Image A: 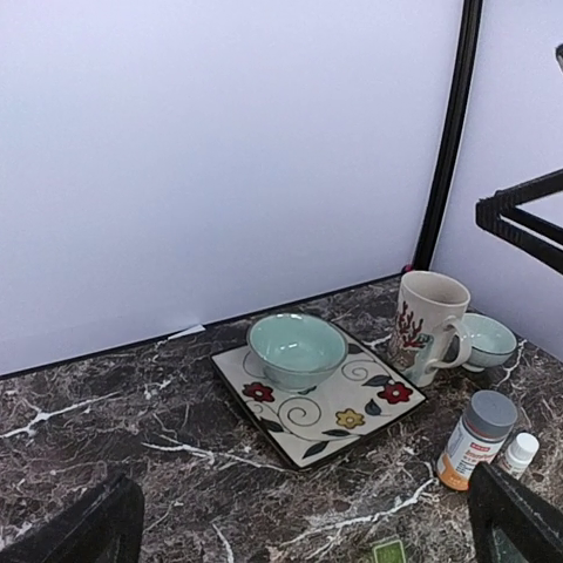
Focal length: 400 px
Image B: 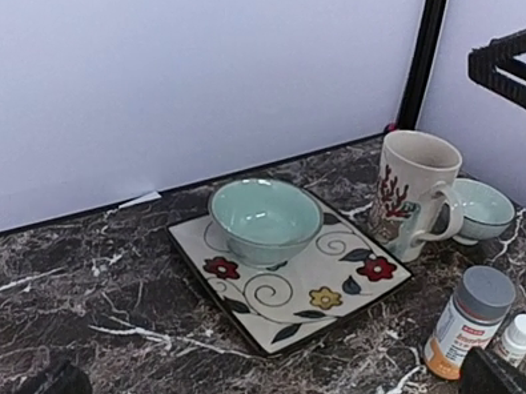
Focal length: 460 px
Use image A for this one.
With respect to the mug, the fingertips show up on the left side of the frame.
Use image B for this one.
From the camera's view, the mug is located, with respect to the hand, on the right.
